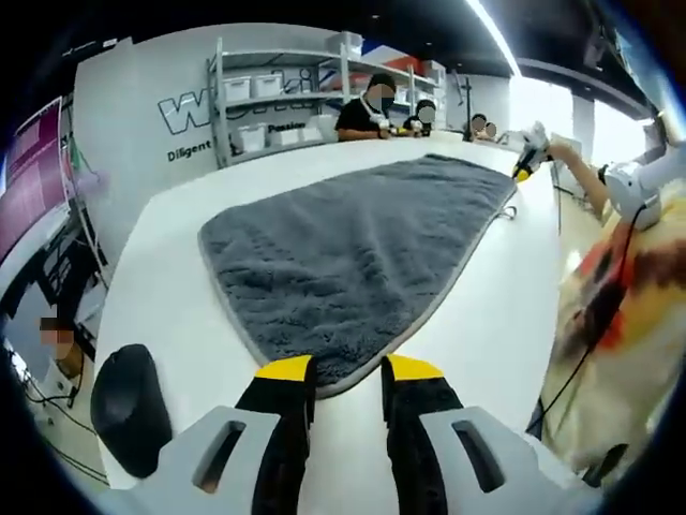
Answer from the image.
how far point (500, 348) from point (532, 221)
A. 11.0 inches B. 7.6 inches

A. 11.0 inches

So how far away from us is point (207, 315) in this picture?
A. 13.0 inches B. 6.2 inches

B. 6.2 inches

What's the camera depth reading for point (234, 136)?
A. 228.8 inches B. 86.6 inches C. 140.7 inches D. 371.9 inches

B. 86.6 inches

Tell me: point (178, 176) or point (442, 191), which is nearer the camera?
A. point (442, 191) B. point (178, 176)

A. point (442, 191)

